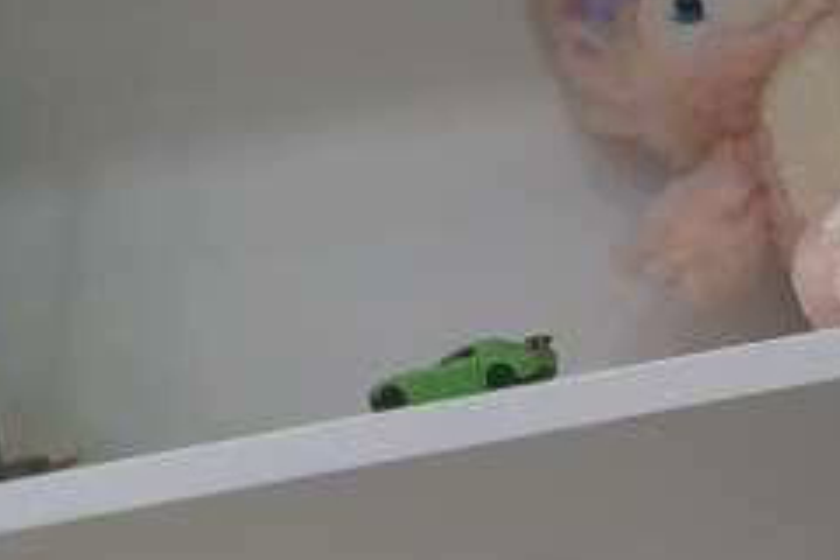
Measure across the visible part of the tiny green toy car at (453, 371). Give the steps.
Real size ~ 7.9 cm
Opposite edges: (372, 388), (554, 352)
Size in the image = sqrt((554 - 372)**2 + (388 - 352)**2) = 186 px
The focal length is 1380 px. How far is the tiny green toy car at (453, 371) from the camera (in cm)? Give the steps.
Depth = focal length * real size / size in the image = 1380 * 7.9 / 186 = 58.6 cm
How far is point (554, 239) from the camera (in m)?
0.729
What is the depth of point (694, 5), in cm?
63.8
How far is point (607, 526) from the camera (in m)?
0.736
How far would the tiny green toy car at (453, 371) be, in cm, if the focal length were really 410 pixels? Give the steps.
Depth = focal length * real size / size in the image = 410 * 7.9 / 186 = 17.4 cm
